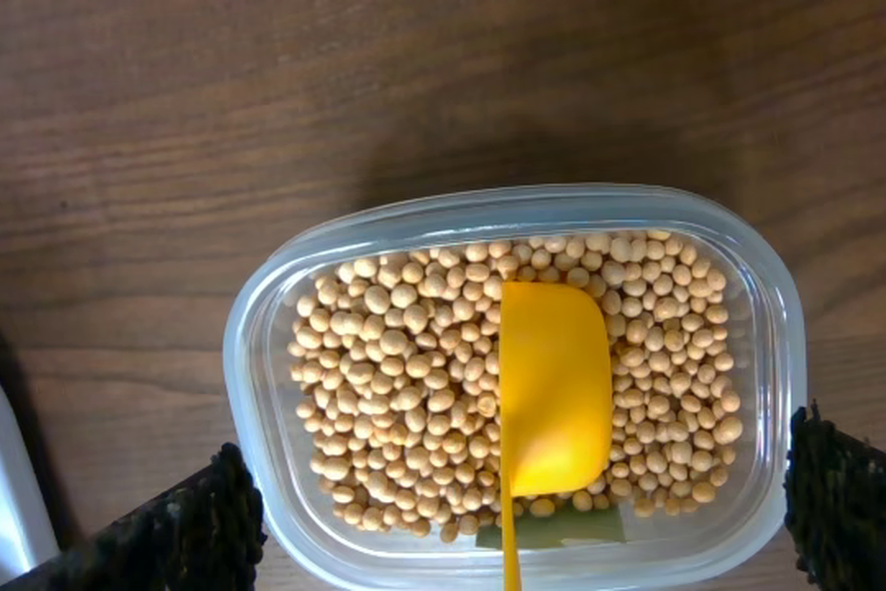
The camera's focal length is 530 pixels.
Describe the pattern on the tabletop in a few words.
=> Brown wood grain
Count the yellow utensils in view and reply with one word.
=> One
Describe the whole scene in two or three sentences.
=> A clear plastic container of small, round, beige beans sits on a brown wooden surface, with a yellow scoop-like utensil over the beans. Dark, textured gripper fingers reach in from both lower sides. Part of a smooth, pale object shows at the left edge.
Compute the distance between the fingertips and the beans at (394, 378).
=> 7.8 centimetres
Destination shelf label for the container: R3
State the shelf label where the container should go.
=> R3
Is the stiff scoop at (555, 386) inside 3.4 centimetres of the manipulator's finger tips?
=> No
